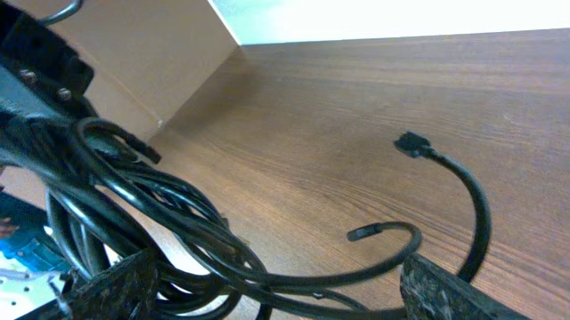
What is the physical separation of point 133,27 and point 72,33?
0.157 meters

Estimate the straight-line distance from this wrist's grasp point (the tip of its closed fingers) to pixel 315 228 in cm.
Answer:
37.3

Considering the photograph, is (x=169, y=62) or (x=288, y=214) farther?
(x=169, y=62)

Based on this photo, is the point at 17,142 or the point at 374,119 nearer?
the point at 17,142

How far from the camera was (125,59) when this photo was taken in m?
0.857

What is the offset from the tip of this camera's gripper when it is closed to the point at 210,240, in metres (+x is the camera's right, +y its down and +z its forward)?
(-0.030, -0.001, 0.025)

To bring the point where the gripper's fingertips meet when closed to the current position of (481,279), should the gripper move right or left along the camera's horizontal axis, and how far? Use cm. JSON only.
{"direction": "right", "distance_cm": 21.9}

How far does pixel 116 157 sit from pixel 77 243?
0.135 ft

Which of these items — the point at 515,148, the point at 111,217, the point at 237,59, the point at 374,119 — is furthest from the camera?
the point at 237,59

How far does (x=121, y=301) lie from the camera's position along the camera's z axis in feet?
0.228

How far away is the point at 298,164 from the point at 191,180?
29.9cm

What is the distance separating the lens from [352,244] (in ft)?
1.349

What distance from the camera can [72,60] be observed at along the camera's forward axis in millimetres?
176

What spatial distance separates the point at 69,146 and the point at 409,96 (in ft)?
1.745

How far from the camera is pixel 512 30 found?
1.655ft

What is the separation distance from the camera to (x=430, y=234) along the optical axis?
0.368 metres

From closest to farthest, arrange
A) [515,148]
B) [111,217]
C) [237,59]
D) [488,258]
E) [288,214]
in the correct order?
1. [111,217]
2. [488,258]
3. [515,148]
4. [288,214]
5. [237,59]

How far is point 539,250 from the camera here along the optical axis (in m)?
0.306

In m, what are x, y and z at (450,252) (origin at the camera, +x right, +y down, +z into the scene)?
(0.202, 0.111, 0.345)

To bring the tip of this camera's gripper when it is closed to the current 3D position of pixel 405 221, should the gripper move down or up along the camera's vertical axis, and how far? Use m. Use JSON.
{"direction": "down", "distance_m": 0.050}

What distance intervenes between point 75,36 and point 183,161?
0.443 m

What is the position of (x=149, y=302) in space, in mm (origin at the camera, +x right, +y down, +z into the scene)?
(-39, 42, 83)

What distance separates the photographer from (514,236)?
32.4 centimetres

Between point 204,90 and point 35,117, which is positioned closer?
point 35,117

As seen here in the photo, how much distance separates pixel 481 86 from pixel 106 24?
3.034 feet

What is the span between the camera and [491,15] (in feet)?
1.668

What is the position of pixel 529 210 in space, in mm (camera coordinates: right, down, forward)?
(286, 59, 332)
